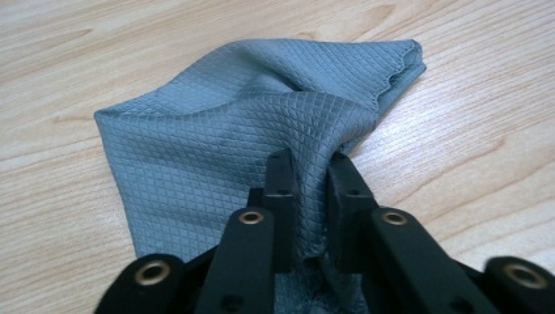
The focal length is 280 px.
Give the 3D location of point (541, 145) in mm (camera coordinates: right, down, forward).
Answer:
(114, -5, 121)

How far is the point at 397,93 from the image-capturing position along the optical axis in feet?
0.412

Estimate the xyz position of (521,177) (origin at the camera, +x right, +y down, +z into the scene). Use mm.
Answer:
(102, 9, 116)

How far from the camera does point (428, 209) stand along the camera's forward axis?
113 millimetres

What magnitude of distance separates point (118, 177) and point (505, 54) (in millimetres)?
189

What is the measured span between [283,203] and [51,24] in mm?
193

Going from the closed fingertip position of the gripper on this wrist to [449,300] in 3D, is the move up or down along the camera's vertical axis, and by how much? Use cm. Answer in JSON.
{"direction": "down", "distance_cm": 1.7}

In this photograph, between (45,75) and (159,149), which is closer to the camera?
(159,149)

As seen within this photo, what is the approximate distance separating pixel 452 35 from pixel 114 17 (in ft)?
0.635

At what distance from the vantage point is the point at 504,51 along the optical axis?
14.2 centimetres

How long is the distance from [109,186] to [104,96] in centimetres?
5.5

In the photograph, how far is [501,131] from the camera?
12.5 centimetres

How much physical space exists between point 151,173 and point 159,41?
3.57 inches

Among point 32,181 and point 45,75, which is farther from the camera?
point 45,75

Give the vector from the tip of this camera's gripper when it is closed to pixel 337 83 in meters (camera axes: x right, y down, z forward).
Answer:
(0.016, -0.039, 0.012)

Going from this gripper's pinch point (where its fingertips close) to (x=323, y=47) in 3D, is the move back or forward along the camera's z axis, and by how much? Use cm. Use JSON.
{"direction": "forward", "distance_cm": 2.1}

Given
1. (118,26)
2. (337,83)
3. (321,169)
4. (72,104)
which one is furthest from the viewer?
(118,26)

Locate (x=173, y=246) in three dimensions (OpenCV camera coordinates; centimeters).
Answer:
(-3.5, 3.1, 9.7)

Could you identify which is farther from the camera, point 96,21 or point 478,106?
point 96,21

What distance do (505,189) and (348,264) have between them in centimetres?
8.6

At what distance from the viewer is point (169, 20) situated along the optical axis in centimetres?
16.7

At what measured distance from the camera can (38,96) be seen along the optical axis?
0.149 m

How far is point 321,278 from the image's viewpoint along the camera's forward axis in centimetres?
8.9

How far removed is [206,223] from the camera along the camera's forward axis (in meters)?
0.100

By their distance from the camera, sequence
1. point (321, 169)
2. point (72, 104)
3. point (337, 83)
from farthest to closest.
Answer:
point (72, 104) > point (337, 83) > point (321, 169)

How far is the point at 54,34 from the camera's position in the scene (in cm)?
16.7

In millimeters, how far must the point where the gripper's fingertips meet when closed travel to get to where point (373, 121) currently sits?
35
